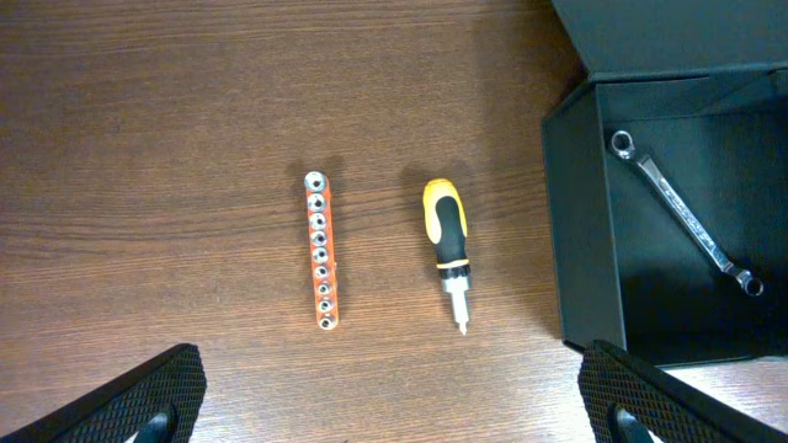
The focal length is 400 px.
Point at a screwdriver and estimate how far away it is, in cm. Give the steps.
Pixel: (445, 214)
Opposite edges: (438, 178), (464, 333)
Apparent span = √((464 - 438)² + (333 - 178)²) = 157 px
Actual span ≈ 12.2 cm
Distance from the camera = focal length · actual span / apparent span = 400 · 12.2 / 157 = 31.1 cm
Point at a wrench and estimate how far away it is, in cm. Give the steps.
Pixel: (622, 145)
Opposite edges: (613, 134), (759, 294)
Apparent span = √((759 - 613)² + (294 - 134)²) = 217 px
Actual span ≈ 16.9 cm
Distance from the camera = focal length · actual span / apparent span = 400 · 16.9 / 217 = 31.2 cm
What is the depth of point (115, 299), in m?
0.31
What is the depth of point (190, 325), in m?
0.31
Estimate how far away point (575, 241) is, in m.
0.29
